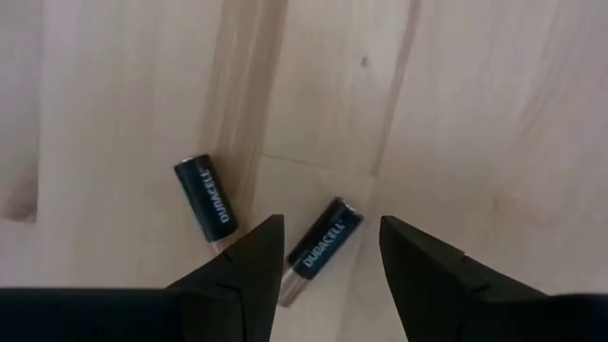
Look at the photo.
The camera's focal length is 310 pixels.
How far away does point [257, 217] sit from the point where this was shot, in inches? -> Maybe 5.1 in.
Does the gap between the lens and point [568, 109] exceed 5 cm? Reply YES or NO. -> YES
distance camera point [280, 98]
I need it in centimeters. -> 12.0 cm.
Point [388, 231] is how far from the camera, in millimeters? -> About 98 mm from the camera.
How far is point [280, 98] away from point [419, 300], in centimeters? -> Straight line: 8.4 cm.
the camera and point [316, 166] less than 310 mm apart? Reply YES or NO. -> YES
